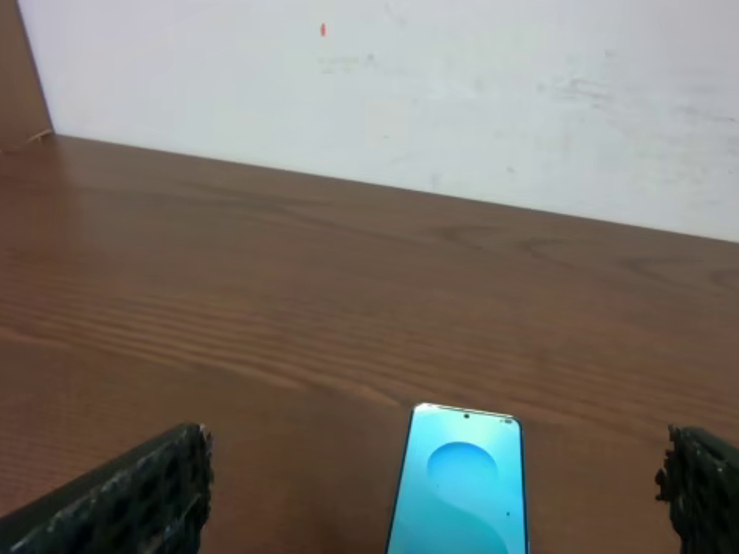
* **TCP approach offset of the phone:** 10.5 centimeters
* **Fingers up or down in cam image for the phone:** down
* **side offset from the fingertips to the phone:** right: 1.3 centimeters
